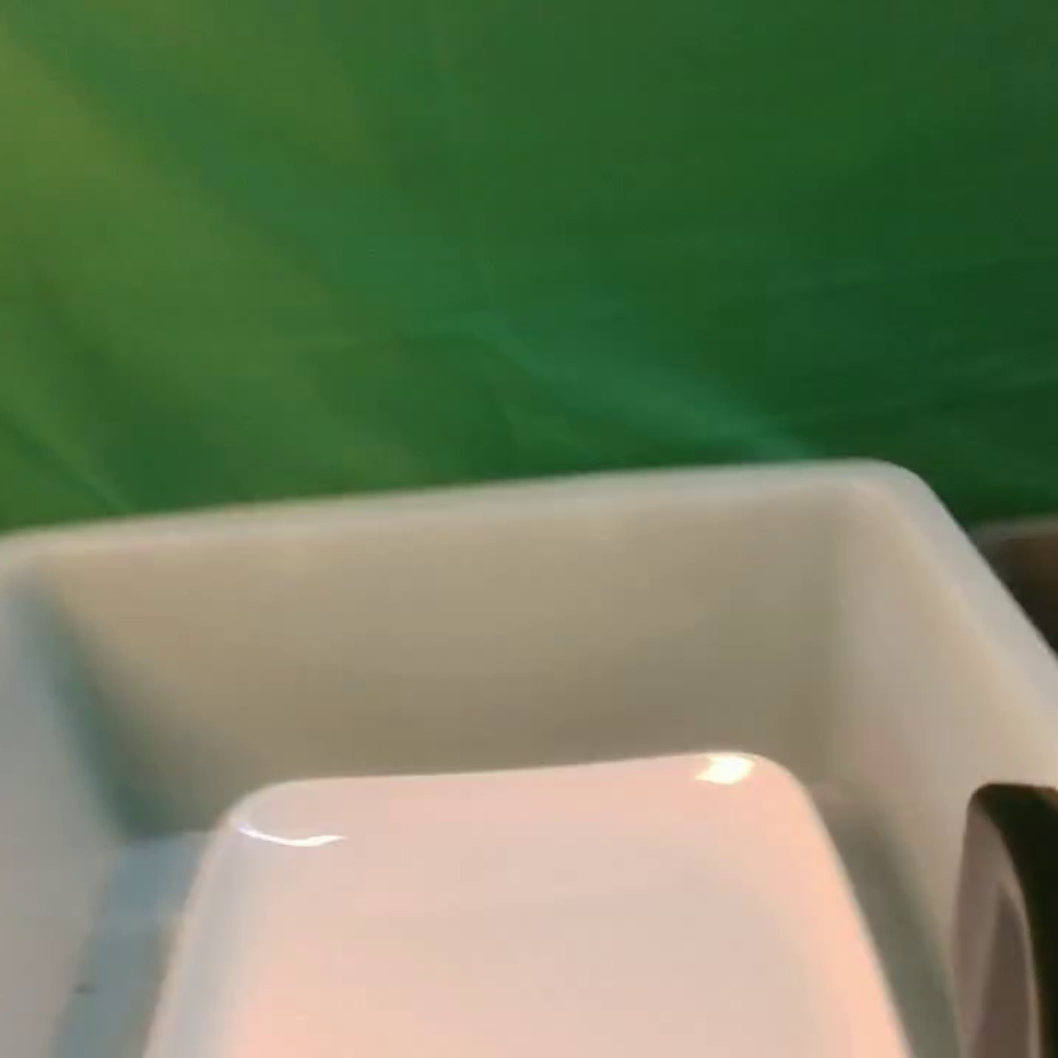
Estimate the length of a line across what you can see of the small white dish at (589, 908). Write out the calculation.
Real size ≈ 24.2 cm
Opposite edges: (188, 905), (855, 905)
Apparent size = 855 - 188 = 667 px
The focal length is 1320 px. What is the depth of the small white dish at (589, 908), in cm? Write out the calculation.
Distance = focal length * real size / apparent size = 1320 * 24.2 / 667 = 47.9 cm
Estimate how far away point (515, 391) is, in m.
0.575
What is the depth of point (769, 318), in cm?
57.1
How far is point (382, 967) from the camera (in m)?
0.468
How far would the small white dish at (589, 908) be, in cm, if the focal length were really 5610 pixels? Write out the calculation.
Distance = focal length * real size / apparent size = 5610 * 24.2 / 667 = 203.5 cm
